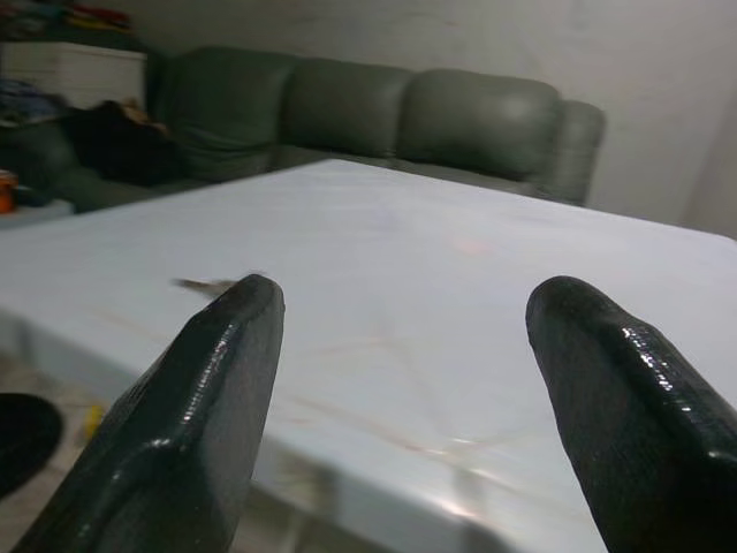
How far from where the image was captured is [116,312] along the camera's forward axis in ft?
1.085

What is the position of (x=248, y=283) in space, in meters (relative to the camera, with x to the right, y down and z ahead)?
(-0.024, 0.002, 0.092)

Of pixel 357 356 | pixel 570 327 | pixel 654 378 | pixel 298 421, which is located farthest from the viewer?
pixel 357 356

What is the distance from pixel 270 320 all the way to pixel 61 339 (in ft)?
0.904

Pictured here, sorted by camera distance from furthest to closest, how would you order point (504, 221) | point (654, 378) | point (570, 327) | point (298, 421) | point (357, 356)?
point (504, 221)
point (357, 356)
point (298, 421)
point (570, 327)
point (654, 378)

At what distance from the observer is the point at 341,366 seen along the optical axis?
0.992 feet

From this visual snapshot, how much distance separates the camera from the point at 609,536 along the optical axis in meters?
0.071

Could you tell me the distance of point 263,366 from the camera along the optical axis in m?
0.086

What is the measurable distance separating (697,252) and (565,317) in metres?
0.887

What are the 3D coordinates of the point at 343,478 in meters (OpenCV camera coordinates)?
(-0.012, 0.099, 0.226)

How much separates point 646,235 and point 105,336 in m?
0.869

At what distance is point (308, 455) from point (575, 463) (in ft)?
0.572

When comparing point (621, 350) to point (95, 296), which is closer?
point (621, 350)

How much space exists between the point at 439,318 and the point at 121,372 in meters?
0.231

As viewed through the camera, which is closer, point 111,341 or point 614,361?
point 614,361

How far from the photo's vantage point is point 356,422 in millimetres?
256

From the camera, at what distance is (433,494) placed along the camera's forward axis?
0.217m

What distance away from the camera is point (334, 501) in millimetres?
228

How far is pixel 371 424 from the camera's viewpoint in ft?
0.840

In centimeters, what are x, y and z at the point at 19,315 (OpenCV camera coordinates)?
(-23.6, 2.7, 31.4)

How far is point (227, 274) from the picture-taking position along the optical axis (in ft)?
1.337

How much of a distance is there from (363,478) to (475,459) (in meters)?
0.060

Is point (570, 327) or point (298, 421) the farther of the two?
point (298, 421)
